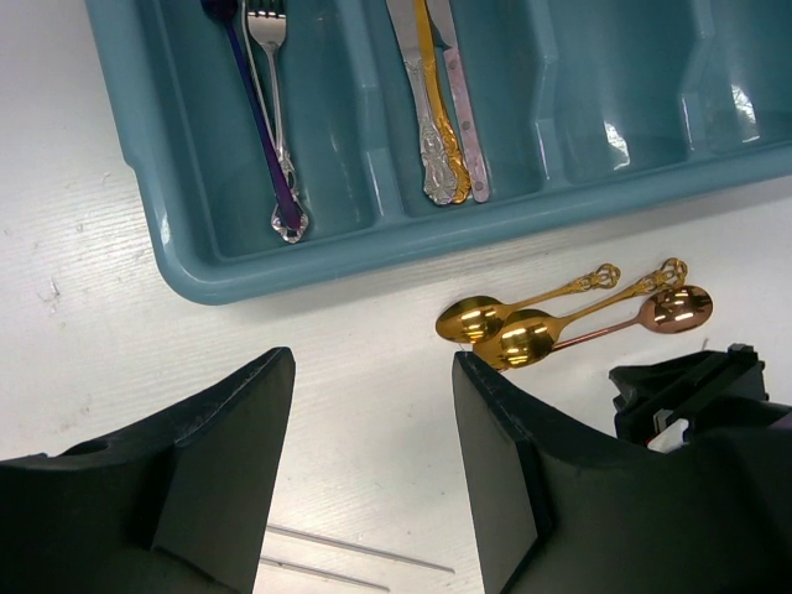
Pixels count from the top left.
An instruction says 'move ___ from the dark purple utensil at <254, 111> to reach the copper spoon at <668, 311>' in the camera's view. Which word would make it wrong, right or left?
Left.

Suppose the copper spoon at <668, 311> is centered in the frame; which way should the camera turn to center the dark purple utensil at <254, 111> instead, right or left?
Left.

